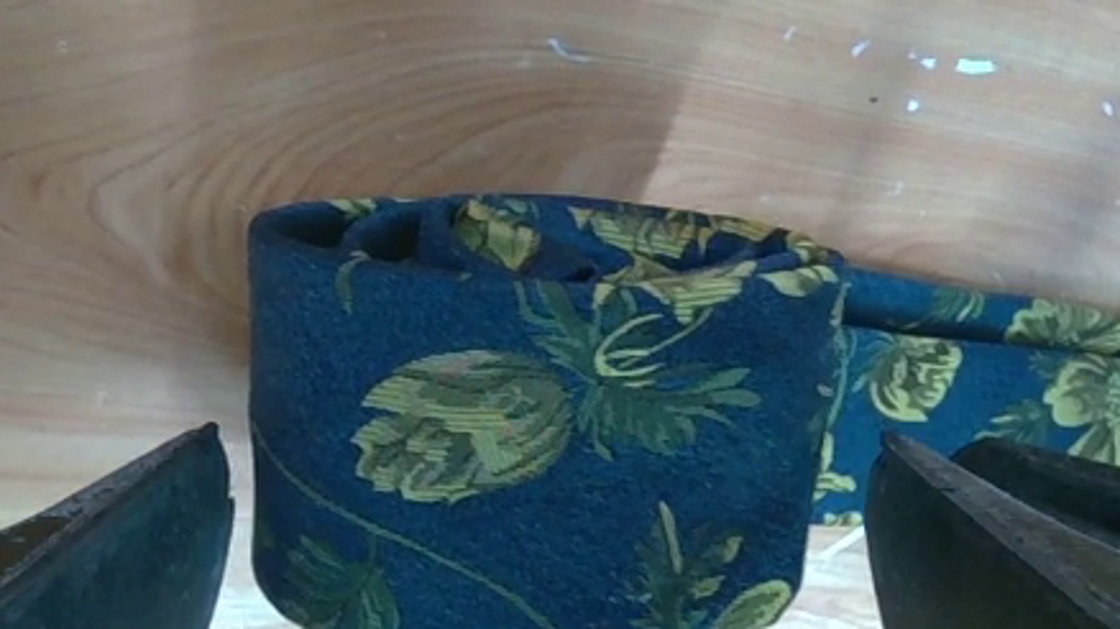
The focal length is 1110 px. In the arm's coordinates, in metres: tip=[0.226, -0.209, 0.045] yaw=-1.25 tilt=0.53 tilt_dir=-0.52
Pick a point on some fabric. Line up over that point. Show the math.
Fabric: at (586, 384)
Spot straight below the gripper: (546, 459)
Offset right in the picture ≈ -0.002 m
Offset up in the picture ≈ 0.023 m
Picture right, in the arm's axes = (cos(yaw), sin(yaw)) = (cos(-1.25), sin(-1.25)) = (0.315, -0.949)
Picture up, in the arm's axes = (-sin(yaw), cos(yaw)) = (0.949, 0.315)
Move = offset right * picture right + offset up * picture up = -0.002 * (0.315, -0.949) + 0.023 * (0.949, 0.315) = (0.021, 0.009) m
Goal = tip + move = (0.226, -0.209) + (0.021, 0.009) = (0.247, -0.200) m
Distance to move = sqrt(0.021^2 + 0.009^2) = 0.023 m
Lined up to begin with (within 0.02 m)? 0.023 >= 0.02, so no
